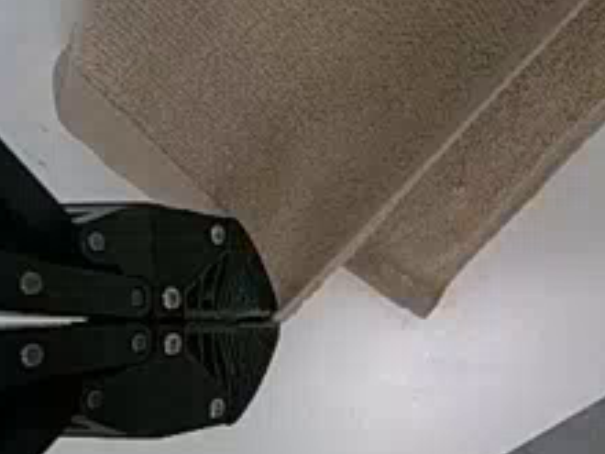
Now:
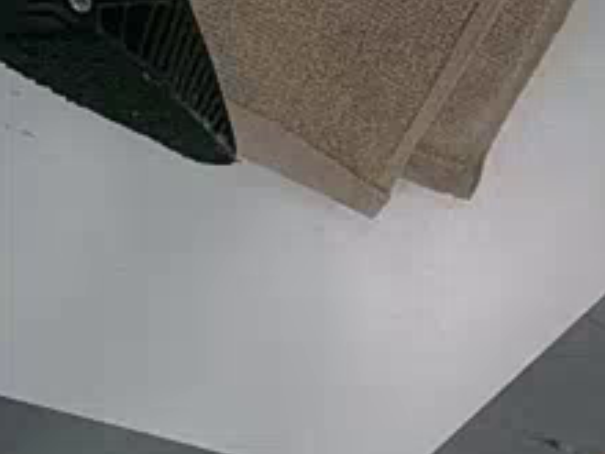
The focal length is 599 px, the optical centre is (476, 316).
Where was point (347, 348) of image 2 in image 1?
[276, 425]
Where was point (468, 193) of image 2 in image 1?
[425, 313]
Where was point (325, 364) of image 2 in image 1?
[250, 436]
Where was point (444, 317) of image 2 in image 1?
[375, 421]
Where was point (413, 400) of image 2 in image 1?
out of view
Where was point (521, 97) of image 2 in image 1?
[488, 243]
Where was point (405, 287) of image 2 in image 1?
[346, 382]
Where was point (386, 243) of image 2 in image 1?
[338, 337]
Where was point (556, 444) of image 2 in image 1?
out of view
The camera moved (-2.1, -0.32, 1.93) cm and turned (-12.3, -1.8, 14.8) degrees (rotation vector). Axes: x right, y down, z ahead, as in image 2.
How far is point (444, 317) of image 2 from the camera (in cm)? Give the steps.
Match in image 1: (375, 421)
Lens distortion: small
With the camera's turn undone = (375, 421) rotated by (12.3, 1.8, -14.8) degrees = (409, 312)
Parallax in x = 409 - 444 = -35 px
Pixels from centre = 409 - 476 = -67 px
Depth = (focal length · move right - pixels from centre · move ahead) / parallax = (599 · (-2.1) - (-67) · 1.93) / (-35) = (-1257.9 - (-129.31)) / (-35) = -1128.59 / (-35) = 32.2 cm
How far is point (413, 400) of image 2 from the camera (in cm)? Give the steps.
Match in image 1: out of view, so can't triangulate
Depth by eye ≈ 36.0 cm
